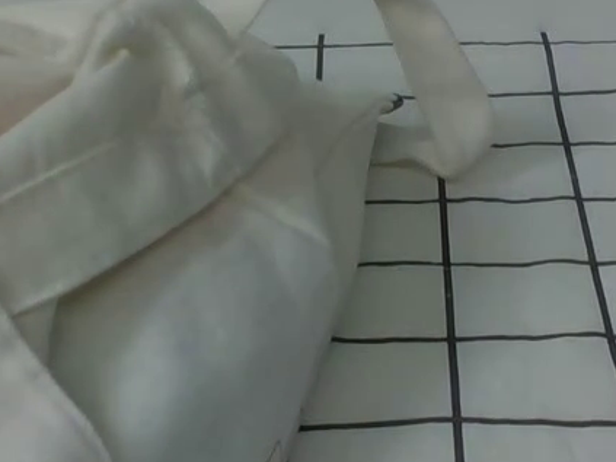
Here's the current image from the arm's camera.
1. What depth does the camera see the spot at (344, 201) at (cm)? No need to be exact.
45 centimeters.
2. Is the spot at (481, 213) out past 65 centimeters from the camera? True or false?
False.
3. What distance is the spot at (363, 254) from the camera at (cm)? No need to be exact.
47 centimeters.
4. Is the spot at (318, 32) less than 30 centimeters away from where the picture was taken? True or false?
False.
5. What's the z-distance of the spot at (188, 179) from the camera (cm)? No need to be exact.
36 centimeters.
